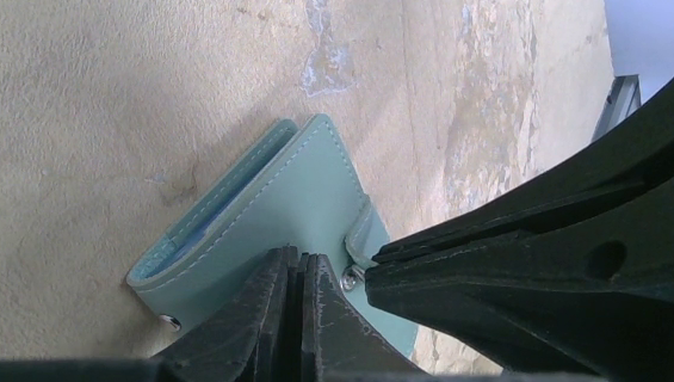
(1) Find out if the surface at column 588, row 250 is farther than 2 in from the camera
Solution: yes
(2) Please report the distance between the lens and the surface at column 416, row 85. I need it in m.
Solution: 0.238 m
